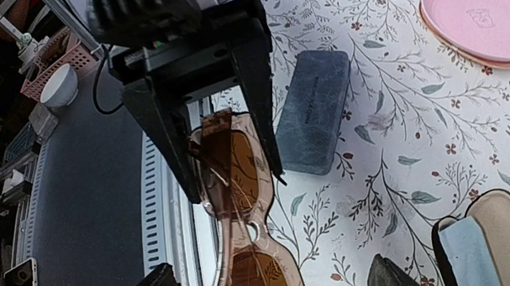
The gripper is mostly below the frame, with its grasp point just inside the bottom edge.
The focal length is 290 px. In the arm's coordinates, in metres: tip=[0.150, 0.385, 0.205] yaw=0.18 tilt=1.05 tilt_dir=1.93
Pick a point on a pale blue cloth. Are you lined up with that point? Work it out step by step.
Pale blue cloth: at (462, 238)
Spot straight below the gripper: (301, 282)
Gap right in the image ~ 0.126 m
Gap up in the image ~ 0.021 m
Image right, in the arm's axes = (cos(yaw), sin(yaw)) = (cos(0.18), sin(0.18)) = (0.984, 0.179)
Image up, in the arm's axes = (-sin(yaw), cos(yaw)) = (-0.179, 0.984)
Move = gap right * image right + gap up * image up = 0.126 * (0.984, 0.179) + 0.021 * (-0.179, 0.984) = (0.120, 0.043) m
Goal = tip + move = (0.150, 0.385) + (0.120, 0.043) = (0.270, 0.428) m
Distance to move = sqrt(0.120**2 + 0.043**2) = 0.127 m
Lined up (within 0.02 m)? 0.127 >= 0.02, so no
